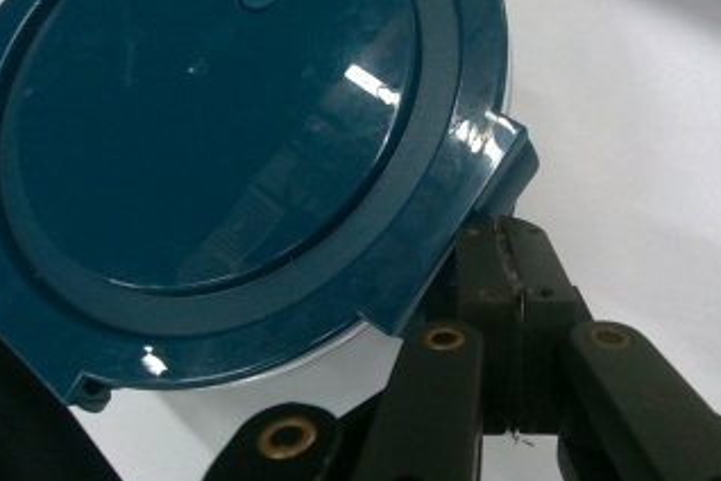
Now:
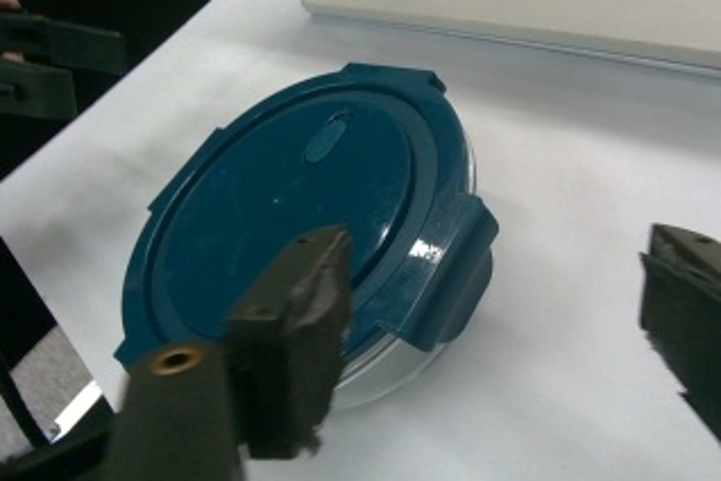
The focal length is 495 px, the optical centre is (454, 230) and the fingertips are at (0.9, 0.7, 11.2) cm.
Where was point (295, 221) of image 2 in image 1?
[226, 105]
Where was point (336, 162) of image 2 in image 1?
[293, 13]
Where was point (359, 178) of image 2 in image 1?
[325, 50]
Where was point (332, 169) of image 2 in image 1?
[285, 24]
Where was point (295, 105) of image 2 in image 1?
out of view
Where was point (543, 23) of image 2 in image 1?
out of view
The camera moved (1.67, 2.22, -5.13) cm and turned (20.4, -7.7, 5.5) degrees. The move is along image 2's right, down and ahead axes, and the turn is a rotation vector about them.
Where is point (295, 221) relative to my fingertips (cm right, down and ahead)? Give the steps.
Same point in image 1: (226, 105)
Lens distortion: small
Without the rotation = (226, 105) rotated by (-20.4, 7.7, -5.5) degrees = (304, 304)
Shift in y = 304 - 221 = 83 px
Pixels from centre = 304 - 230 = 74 px
Depth = (focal length * move down - pixels from centre * move ahead) / shift = (495 * 2.22 - 74 * (-5.13)) / 83 = (1098.9 - (-379.62)) / 83 = 1478.52 / 83 = 17.8 cm
Right of the camera = (x - centre x) * depth / focal length = (295 - 454) * 17.8 / 495 = -5.7 cm
Down from the camera = (y - centre y) * depth / focal length = (221 - 230) * 17.8 / 495 = -0.3 cm
From the fingertips = (right, down, depth) - fingertips = (-5.7, -0.3, 17.8) - (0.9, 0.7, 11.2) = (-6.6, -1.0, 6.6) cm
Would closing now pinch that exact spot? no
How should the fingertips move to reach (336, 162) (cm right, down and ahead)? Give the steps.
Same point in image 1: (293, 13)
Lens distortion: small
Without the rotation = (293, 13) rotated by (-20.4, 7.7, -5.5) degrees = (364, 217)
Shift in y = 217 - 162 = 55 px
Pixels from centre = 217 - 230 = -13 px
Depth = (focal length * move down - pixels from centre * move ahead) / shift = (495 * 2.22 - (-13) * (-5.13)) / 55 = (1098.9 - 66.69) / 55 = 1032.21 / 55 = 18.8 cm
Right of the camera = (x - centre x) * depth / focal length = (336 - 454) * 18.8 / 495 = -4.5 cm
Down from the camera = (y - centre y) * depth / focal length = (162 - 230) * 18.8 / 495 = -2.6 cm
From the fingertips = (right, down, depth) - fingertips = (-4.5, -2.6, 18.8) - (0.9, 0.7, 11.2) = (-5.4, -3.3, 7.6) cm
Would closing now pinch that exact spot? no
